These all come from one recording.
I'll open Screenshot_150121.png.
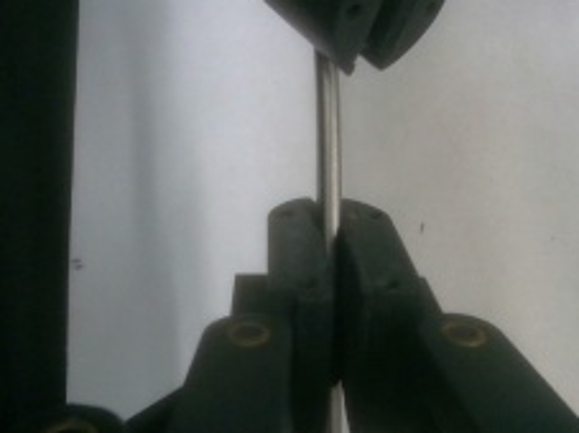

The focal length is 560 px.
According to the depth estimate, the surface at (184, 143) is 6.3 inches from the camera.
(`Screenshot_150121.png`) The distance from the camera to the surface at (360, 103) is 7.2 inches.
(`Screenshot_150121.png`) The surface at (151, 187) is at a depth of 6.0 inches.
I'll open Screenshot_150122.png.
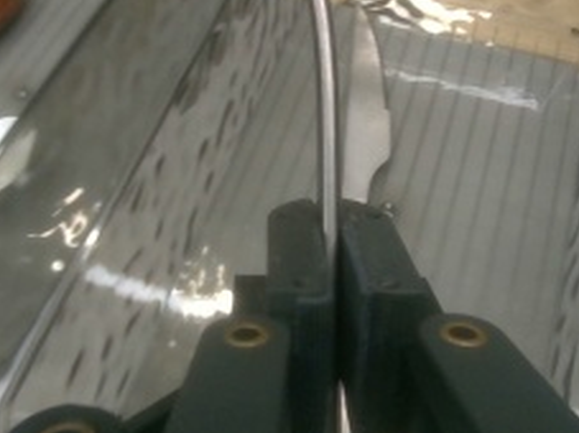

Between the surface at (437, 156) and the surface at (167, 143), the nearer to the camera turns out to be the surface at (167, 143).
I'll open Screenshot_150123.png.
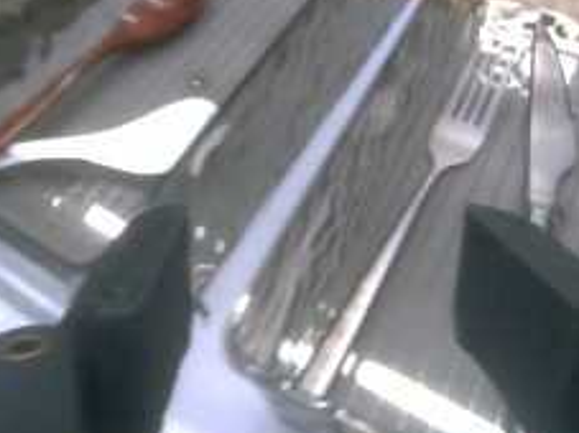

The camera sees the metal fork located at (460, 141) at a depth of 10.6 inches.
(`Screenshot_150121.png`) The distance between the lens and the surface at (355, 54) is 3.4 inches.
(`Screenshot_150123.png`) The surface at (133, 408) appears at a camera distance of 2.8 inches.
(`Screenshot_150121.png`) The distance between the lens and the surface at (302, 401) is 3.0 inches.
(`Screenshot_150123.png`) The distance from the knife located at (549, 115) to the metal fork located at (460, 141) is 1.8 inches.
